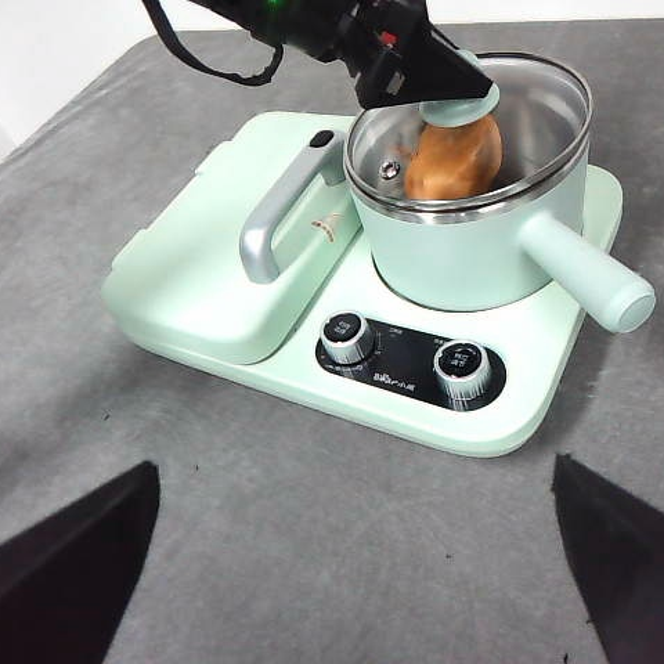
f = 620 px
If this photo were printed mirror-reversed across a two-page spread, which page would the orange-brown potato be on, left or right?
left
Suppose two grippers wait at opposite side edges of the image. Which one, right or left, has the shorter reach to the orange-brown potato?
right
